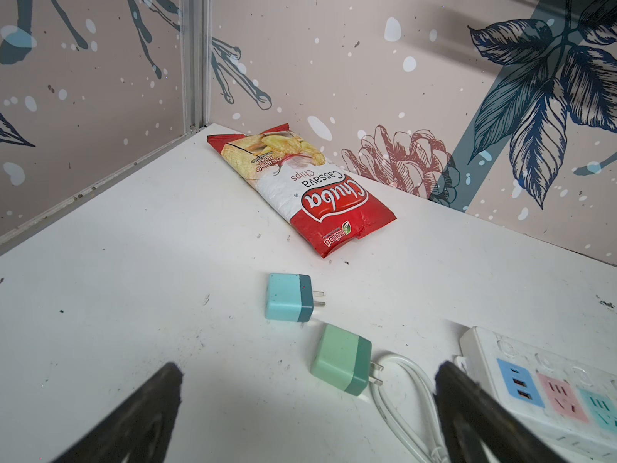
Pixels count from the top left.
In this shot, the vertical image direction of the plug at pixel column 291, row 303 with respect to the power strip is up.
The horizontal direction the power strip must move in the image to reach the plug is left.
